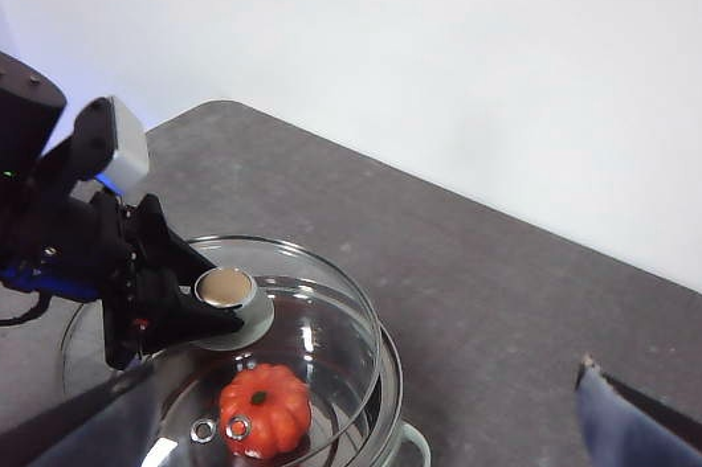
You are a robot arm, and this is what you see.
Of the lid seen at <307, 344> and the orange pumpkin, the fingertips are closer to the orange pumpkin.
